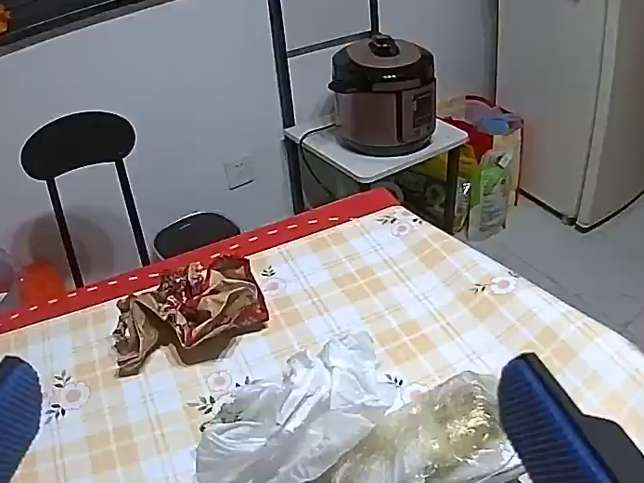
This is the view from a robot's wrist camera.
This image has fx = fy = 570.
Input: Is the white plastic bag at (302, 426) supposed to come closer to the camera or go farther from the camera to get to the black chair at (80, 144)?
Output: Farther.
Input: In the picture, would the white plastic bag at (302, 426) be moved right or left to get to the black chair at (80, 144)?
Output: Left.
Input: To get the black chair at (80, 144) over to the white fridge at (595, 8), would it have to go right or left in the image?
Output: Right.
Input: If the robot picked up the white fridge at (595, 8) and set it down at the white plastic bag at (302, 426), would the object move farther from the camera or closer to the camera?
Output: Closer.
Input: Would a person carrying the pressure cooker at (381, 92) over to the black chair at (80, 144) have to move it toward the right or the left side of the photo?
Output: Left.
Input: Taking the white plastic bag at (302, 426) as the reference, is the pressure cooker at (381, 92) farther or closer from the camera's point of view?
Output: Farther.
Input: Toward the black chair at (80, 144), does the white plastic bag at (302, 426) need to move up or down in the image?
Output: Up.
